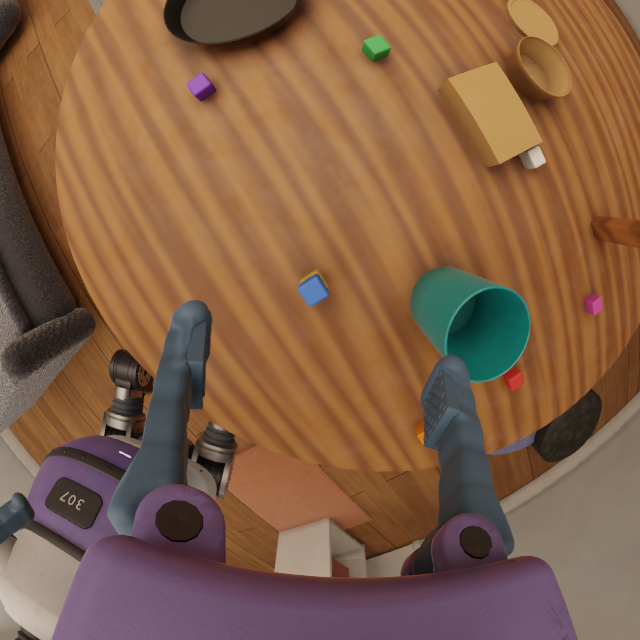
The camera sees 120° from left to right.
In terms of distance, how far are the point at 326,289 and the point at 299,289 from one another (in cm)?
2.7

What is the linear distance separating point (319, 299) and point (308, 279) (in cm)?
2.3

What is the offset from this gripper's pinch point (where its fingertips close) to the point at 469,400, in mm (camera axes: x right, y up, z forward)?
(58, -16, -25)

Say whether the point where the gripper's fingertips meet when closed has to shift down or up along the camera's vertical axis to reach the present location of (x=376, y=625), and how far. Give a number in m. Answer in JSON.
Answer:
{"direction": "down", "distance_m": 0.026}

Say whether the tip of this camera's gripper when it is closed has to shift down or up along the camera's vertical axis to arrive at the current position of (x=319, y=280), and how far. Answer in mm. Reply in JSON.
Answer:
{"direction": "up", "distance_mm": 54}

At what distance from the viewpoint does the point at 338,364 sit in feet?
1.237

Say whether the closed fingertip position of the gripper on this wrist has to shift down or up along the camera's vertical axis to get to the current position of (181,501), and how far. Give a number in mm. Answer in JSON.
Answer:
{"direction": "down", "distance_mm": 19}

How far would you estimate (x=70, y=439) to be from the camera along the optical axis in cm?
140.9

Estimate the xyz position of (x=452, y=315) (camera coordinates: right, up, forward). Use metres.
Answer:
(0.107, 0.004, 0.231)

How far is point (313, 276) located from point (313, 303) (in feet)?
0.088

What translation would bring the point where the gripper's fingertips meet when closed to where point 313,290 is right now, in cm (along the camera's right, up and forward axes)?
(-0.8, 4.5, 16.4)

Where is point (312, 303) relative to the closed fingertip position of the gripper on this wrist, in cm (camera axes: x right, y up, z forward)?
(-0.9, 3.2, 16.8)

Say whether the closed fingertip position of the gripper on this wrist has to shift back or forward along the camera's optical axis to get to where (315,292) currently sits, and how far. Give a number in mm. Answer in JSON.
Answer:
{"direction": "forward", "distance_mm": 164}

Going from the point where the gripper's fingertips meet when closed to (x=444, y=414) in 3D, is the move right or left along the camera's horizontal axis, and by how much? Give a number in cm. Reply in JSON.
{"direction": "right", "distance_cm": 4.3}

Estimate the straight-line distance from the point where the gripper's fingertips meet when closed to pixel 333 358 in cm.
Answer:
24.2

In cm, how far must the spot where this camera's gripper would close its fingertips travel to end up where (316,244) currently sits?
22.0

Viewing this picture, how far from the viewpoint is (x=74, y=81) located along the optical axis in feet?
0.803

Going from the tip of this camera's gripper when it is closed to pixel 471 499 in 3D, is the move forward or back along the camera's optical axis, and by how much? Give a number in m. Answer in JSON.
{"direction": "back", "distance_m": 0.069}

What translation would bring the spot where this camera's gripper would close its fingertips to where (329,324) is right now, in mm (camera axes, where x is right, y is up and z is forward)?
(9, 11, 226)

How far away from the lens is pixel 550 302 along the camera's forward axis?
0.348 meters
